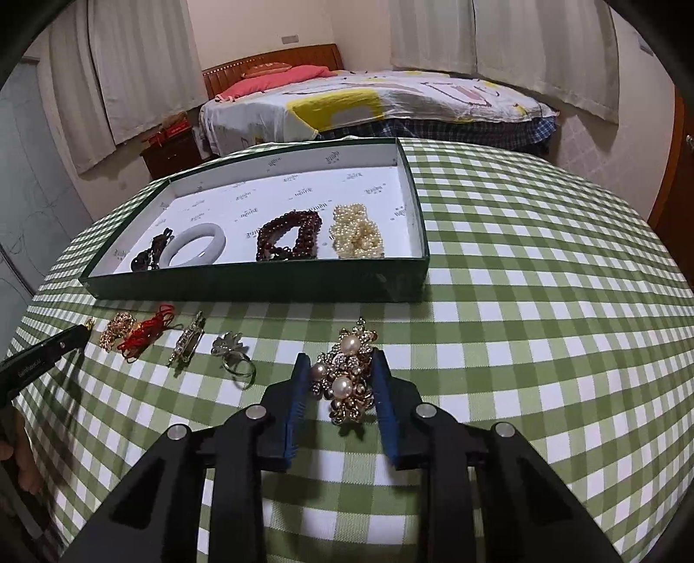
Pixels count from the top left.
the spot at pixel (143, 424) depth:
0.118 meters
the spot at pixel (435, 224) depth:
0.204 meters
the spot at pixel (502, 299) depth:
0.147 meters
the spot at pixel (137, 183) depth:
1.797 meters
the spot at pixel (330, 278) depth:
0.146 meters
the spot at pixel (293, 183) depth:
0.283 meters
